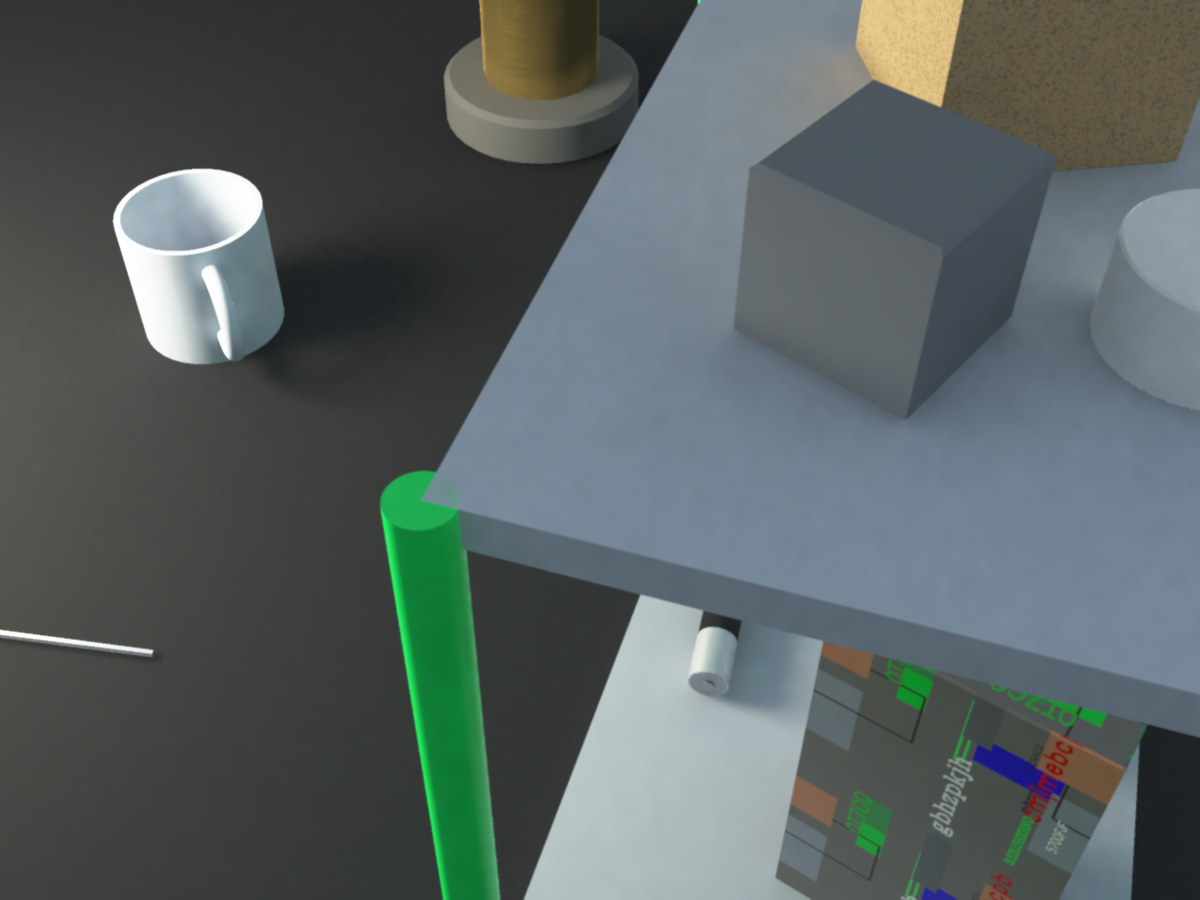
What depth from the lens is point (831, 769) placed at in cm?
48.3

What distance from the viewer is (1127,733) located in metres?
0.40

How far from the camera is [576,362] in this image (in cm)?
35.3

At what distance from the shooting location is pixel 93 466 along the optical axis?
73.2cm

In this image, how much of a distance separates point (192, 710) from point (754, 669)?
25.6cm

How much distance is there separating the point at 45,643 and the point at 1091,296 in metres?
0.50

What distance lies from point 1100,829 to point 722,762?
158 millimetres

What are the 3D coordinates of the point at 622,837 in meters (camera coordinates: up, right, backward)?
(-0.159, 0.009, -0.567)

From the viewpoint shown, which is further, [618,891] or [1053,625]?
[618,891]

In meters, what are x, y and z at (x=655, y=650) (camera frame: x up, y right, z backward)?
(-0.092, 0.025, -0.633)

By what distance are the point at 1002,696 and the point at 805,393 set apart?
0.13m

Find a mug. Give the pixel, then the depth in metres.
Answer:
(203, 275), 0.742 metres

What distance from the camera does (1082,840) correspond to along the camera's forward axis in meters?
0.43

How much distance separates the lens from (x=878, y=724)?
1.480 feet

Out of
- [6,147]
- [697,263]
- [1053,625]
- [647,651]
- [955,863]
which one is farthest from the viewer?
[6,147]

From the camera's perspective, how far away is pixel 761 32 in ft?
1.55

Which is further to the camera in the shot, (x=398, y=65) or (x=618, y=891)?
(x=398, y=65)

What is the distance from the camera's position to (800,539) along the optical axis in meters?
0.31
